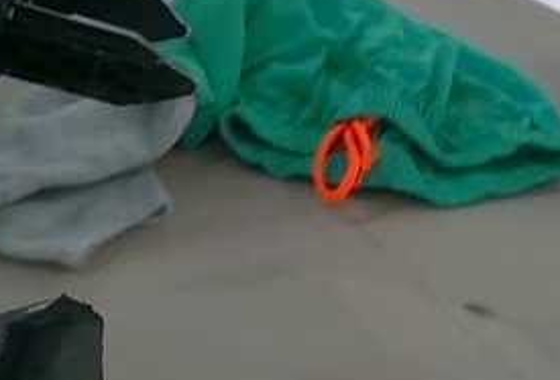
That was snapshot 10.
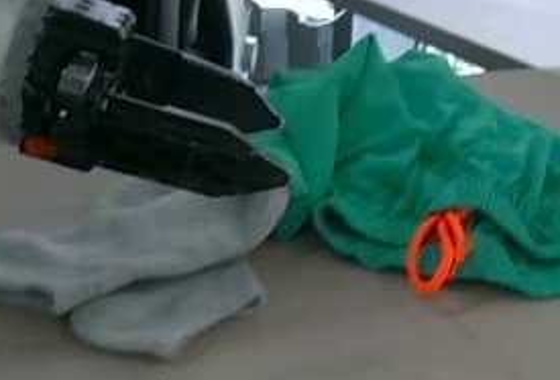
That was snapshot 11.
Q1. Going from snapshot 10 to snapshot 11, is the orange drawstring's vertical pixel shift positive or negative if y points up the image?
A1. negative

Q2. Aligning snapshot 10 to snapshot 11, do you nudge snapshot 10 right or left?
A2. right

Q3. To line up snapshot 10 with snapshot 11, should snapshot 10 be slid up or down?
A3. down

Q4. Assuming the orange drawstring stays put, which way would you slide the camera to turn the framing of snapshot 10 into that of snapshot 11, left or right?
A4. left

